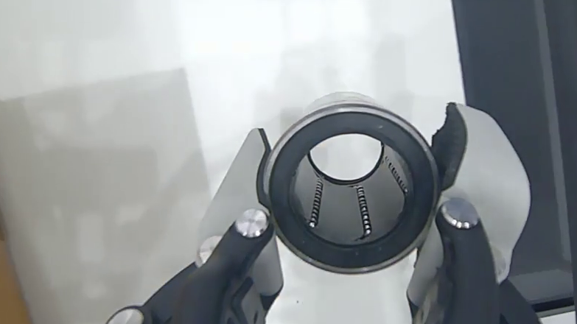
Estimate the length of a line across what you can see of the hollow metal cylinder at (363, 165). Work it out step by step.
Real span ≈ 5.2 cm
Opposite edges: (307, 260), (395, 114)
Apparent span = sqrt((395 - 307)^2 + (260 - 114)^2) = 170 px
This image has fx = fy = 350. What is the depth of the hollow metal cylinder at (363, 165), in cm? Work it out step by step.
Depth = focal length * real span / apparent span = 350 * 5.2 / 170 = 10.7 cm
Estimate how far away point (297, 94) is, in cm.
22.3
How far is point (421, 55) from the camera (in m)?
0.23
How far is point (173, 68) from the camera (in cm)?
21.6
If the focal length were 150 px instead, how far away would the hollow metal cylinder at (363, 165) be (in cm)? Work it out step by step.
Depth = focal length * real span / apparent span = 150 * 5.2 / 170 = 4.6 cm
